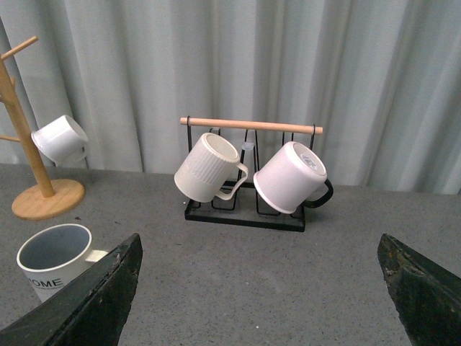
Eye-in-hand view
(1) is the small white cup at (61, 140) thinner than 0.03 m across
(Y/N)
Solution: N
